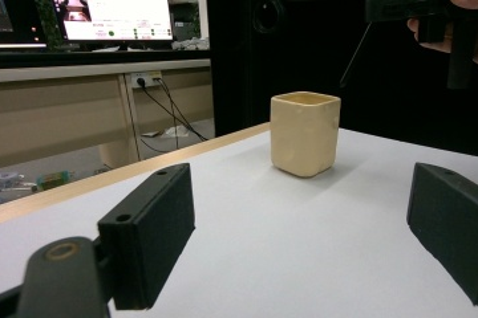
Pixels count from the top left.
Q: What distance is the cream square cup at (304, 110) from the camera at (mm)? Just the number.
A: 379
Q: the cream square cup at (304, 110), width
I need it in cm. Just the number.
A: 10
